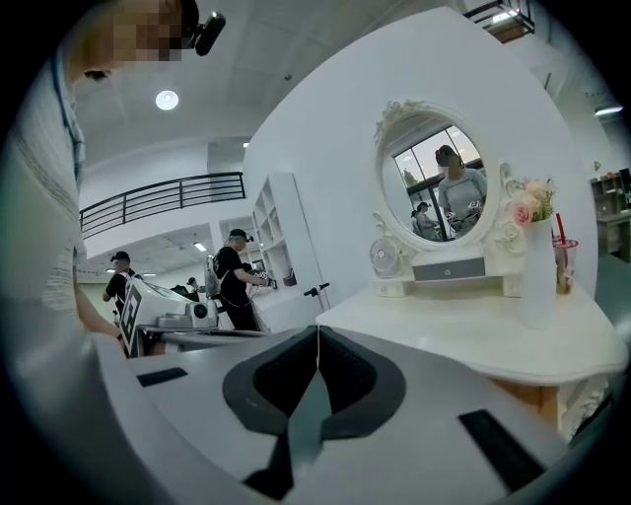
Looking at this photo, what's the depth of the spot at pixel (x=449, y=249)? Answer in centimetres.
approx. 48.3cm

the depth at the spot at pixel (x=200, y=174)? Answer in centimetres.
approx. 310.4cm

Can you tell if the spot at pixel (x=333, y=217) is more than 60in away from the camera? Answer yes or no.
no

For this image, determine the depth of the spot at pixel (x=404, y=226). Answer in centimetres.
approx. 65.4cm

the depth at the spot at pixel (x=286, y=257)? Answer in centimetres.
approx. 191.3cm

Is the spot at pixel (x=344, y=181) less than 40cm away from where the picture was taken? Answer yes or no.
no

